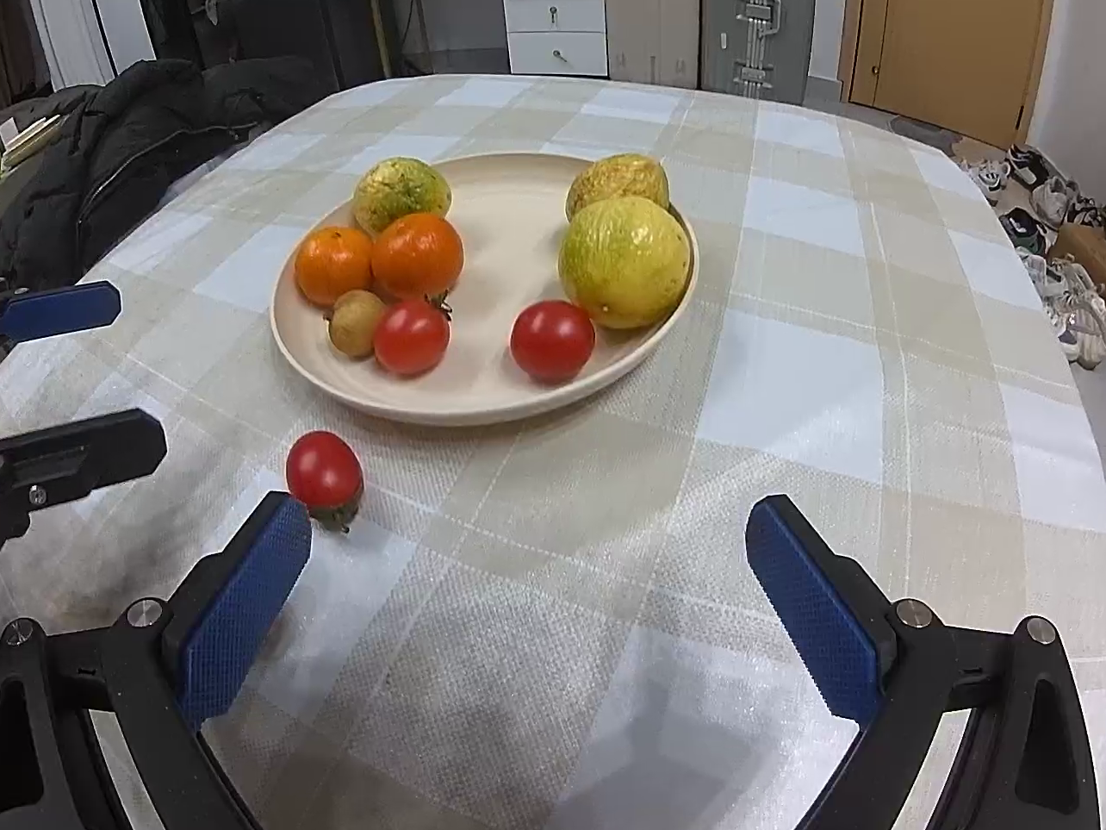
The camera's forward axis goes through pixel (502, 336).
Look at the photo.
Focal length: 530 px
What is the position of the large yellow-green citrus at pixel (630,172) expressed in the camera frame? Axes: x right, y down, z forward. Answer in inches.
(1.8, -3.3, 8.9)

